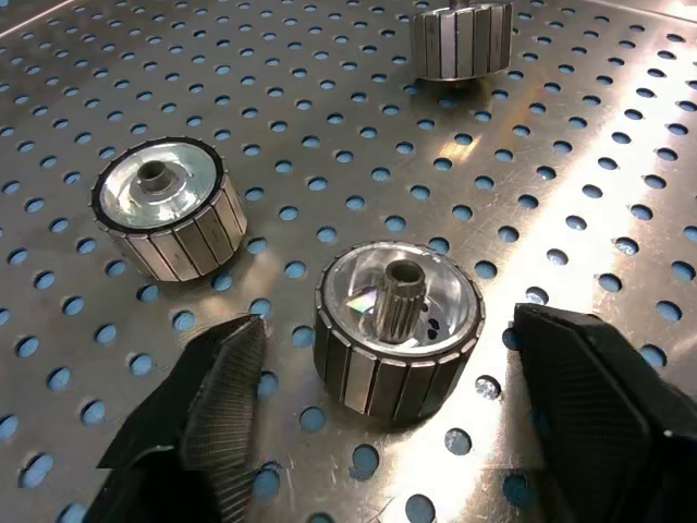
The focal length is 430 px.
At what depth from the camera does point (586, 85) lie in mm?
165

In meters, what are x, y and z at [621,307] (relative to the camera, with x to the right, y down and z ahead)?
(0.074, 0.011, 0.114)

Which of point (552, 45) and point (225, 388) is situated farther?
point (552, 45)

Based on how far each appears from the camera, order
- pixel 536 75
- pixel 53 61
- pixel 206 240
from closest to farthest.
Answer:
1. pixel 206 240
2. pixel 536 75
3. pixel 53 61

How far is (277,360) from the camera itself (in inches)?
4.33

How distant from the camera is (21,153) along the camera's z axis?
160 mm

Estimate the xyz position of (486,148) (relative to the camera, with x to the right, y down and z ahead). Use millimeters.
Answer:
(49, -41, 149)

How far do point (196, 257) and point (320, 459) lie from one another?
60 mm

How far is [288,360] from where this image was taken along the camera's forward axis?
110mm

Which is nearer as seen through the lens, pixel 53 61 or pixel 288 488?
pixel 288 488

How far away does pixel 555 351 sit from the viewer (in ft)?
0.292

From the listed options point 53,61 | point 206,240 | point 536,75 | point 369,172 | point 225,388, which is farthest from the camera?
point 53,61

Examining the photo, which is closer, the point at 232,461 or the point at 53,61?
the point at 232,461

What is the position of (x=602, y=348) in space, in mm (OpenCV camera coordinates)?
(45, 15, 75)

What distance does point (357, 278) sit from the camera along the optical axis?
3.69 inches

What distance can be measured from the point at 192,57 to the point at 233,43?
0.065 ft

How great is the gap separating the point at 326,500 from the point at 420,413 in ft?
0.091

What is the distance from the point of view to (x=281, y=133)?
158 mm

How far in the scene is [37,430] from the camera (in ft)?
0.339

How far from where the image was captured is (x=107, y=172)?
0.114 metres

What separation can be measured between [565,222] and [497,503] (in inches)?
3.27

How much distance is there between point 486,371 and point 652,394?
44 millimetres
